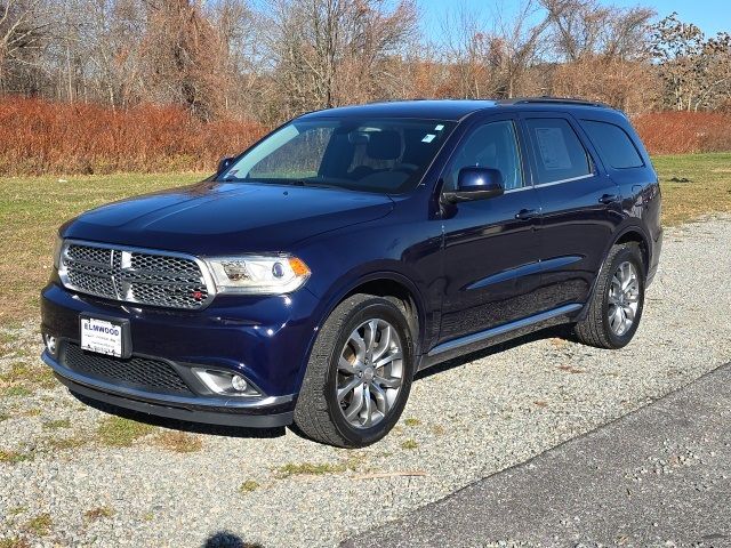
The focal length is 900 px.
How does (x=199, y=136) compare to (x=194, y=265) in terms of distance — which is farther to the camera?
(x=199, y=136)

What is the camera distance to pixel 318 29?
34562 mm

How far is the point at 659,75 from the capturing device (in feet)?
201

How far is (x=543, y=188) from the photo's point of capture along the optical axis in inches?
233

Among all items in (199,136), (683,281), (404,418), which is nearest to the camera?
(404,418)

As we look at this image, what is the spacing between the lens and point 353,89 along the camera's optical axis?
33.3 m

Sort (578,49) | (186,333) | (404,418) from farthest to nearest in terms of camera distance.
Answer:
(578,49)
(404,418)
(186,333)

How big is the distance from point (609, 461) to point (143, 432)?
2.42 metres

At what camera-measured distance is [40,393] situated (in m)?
5.37

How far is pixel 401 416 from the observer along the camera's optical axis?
5141 mm

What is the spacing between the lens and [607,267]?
6645 mm

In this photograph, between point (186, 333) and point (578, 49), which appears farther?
point (578, 49)

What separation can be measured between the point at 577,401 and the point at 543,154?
1.67 metres

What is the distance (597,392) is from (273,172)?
2.51m

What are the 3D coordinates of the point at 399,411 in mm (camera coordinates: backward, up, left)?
(-4828, -738, -181)

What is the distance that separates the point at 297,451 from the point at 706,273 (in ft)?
23.5

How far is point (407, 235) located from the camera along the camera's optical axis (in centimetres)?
478

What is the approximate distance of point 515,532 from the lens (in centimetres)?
371

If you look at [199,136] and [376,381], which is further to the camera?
[199,136]

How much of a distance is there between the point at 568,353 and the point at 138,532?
3.95m

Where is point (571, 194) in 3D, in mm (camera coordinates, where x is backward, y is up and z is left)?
(-6172, 544, -1413)

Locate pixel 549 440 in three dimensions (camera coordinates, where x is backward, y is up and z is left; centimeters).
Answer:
(-484, -89, -99)

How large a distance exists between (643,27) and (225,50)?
1233 inches
